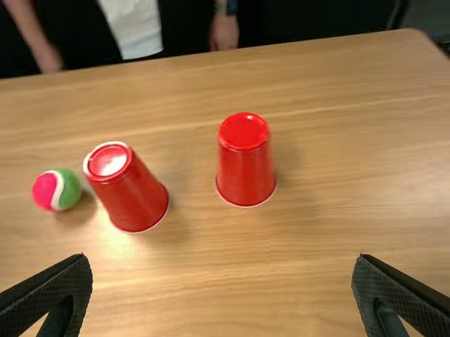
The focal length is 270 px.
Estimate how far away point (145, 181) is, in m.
0.358
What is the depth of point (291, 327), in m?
0.310
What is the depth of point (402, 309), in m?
0.069
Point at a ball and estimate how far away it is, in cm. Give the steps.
Pixel: (57, 189)
Endpoints: (52, 169), (60, 211)
Apparent size = sqrt((60 - 52)**2 + (211 - 169)**2) = 43 px
Physical size ~ 6.3 cm
Depth = focal length * physical size / apparent size = 270 * 6.3 / 43 = 39.6 cm
